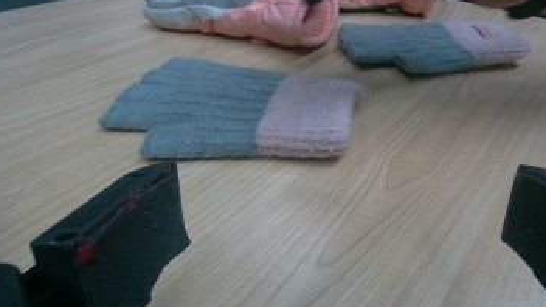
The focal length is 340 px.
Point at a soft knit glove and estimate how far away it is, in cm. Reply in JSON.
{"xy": [216, 110], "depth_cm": 21.5}
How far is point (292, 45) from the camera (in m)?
0.298
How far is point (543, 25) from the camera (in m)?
0.382
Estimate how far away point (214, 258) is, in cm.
14.3
